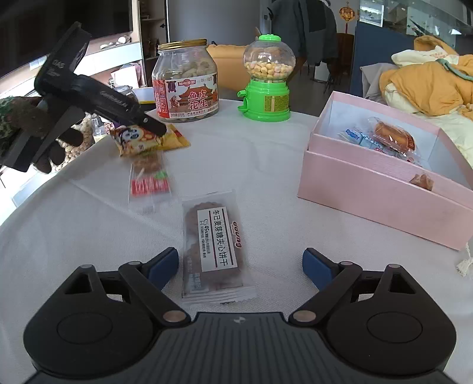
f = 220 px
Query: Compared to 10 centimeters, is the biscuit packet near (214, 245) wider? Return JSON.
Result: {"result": false}
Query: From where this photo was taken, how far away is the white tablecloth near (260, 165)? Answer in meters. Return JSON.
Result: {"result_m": 0.244}
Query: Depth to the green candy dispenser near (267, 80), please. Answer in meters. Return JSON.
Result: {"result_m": 0.315}
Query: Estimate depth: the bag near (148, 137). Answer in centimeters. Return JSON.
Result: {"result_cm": 25.6}
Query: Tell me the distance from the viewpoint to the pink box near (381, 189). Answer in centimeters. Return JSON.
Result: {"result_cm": 15.6}
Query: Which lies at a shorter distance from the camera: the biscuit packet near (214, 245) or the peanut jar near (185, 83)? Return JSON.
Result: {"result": "biscuit packet"}
